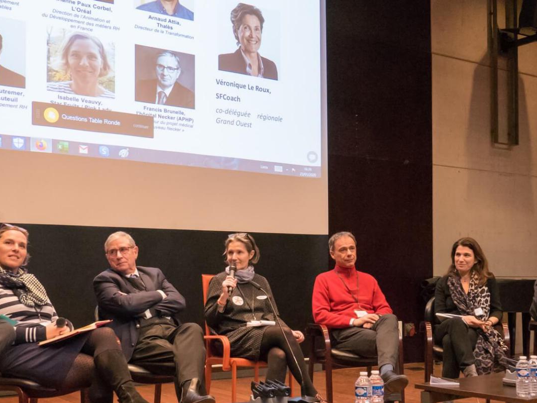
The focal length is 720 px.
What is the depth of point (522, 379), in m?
2.883
